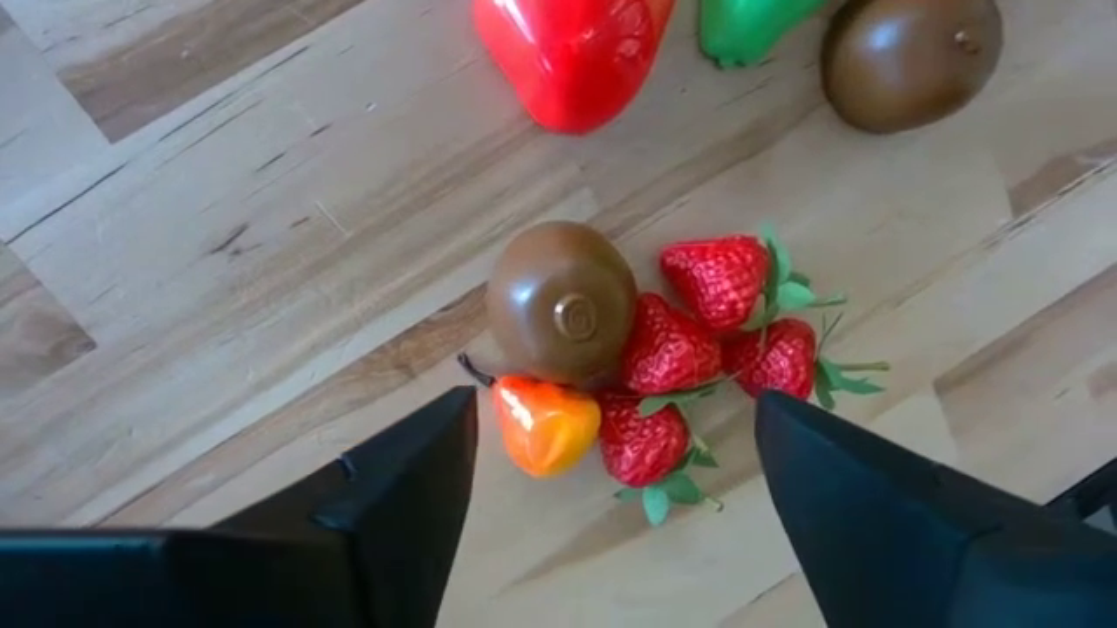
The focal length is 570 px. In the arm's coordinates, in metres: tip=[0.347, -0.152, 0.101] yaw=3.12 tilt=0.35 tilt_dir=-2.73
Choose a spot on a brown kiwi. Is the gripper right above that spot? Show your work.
Brown kiwi: at (559, 302)
Where the gripper would land: (533, 346)
Offset right in the image: about 0.007 m
Offset up in the image: about 0.012 m
Image right, in the arm's axes = (cos(yaw), sin(yaw)) = (cos(3.12), sin(3.12)) = (-1.000, 0.022)
Image up, in the arm's axes = (-sin(yaw), cos(yaw)) = (-0.022, -1.000)
Move = offset right * image right + offset up * image up = 0.007 * (-1.000, 0.022) + 0.012 * (-0.022, -1.000) = (-0.007, -0.012) m
Goal = tip + move = (0.347, -0.152) + (-0.007, -0.012) = (0.340, -0.164) m
Length of the move = sqrt((-0.007)^2 + (-0.012)^2) = 0.014 m
Lined up (within 0.02 m)? 0.014 < 0.02, so yes
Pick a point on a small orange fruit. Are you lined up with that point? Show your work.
Small orange fruit: at (543, 424)
Where the gripper would land: (533, 346)
Offset right in the image: about 0.004 m
Offset up in the image: about -0.026 m
Image right, in the arm's axes = (cos(yaw), sin(yaw)) = (cos(3.12), sin(3.12)) = (-1.000, 0.022)
Image up, in the arm's axes = (-sin(yaw), cos(yaw)) = (-0.022, -1.000)
Move = offset right * image right + offset up * image up = 0.004 * (-1.000, 0.022) + (-0.026) * (-0.022, -1.000) = (-0.003, 0.026) m
Goal = tip + move = (0.347, -0.152) + (-0.003, 0.026) = (0.344, -0.126) m
Length of the move = sqrt((-0.003)^2 + 0.026^2) = 0.026 m
Lined up (within 0.02 m)? 0.026 >= 0.02, so no
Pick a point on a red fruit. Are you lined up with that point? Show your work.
Red fruit: at (576, 58)
Where the gripper would land: (533, 346)
Offset right in the image: about 0.013 m
Offset up in the image: about 0.078 m
Image right, in the arm's axes = (cos(yaw), sin(yaw)) = (cos(3.12), sin(3.12)) = (-1.000, 0.022)
Image up, in the arm's axes = (-sin(yaw), cos(yaw)) = (-0.022, -1.000)
Move = offset right * image right + offset up * image up = 0.013 * (-1.000, 0.022) + 0.078 * (-0.022, -1.000) = (-0.015, -0.078) m
Goal = tip + move = (0.347, -0.152) + (-0.015, -0.078) = (0.332, -0.230) m
Length of the move = sqrt((-0.015)^2 + (-0.078)^2) = 0.079 m
Lined up (within 0.02 m)? 0.079 >= 0.02, so no
